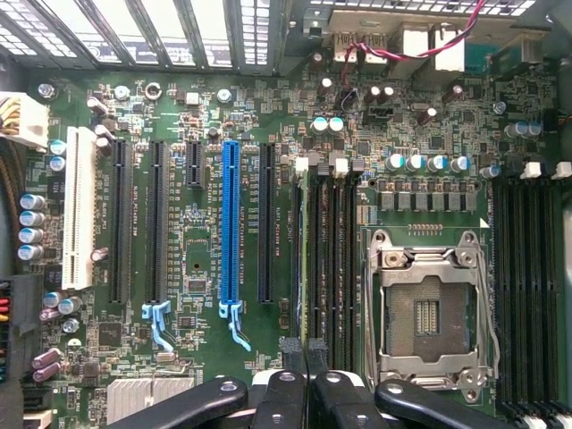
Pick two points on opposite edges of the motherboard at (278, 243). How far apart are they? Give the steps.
Actual span ≈ 28.5 cm
Edges: (28, 250), (517, 238)
Span in pixels = √((517 − 28)² + (250 − 238)²) = 489 px
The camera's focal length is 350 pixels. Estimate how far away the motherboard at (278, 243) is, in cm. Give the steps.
Distance = focal length × actual span ÷ span in pixels = 350 × 28.5 ÷ 489 = 20.4 cm
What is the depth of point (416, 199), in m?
0.210
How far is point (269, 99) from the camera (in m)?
0.210
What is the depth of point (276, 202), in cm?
20.7
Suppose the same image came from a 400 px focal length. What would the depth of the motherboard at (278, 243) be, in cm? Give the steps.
Distance = focal length × actual span ÷ span in pixels = 400 × 28.5 ÷ 489 = 23.3 cm
